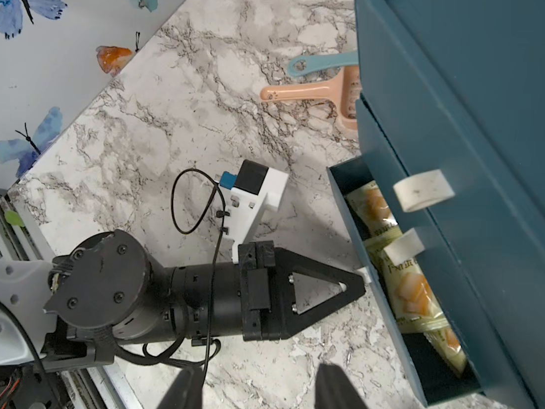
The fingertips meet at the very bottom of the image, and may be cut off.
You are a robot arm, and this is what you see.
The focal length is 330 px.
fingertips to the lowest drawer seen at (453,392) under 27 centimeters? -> yes
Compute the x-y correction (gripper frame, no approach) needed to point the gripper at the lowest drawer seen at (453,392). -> 13.9 centimeters to the right and 12.7 centimeters down
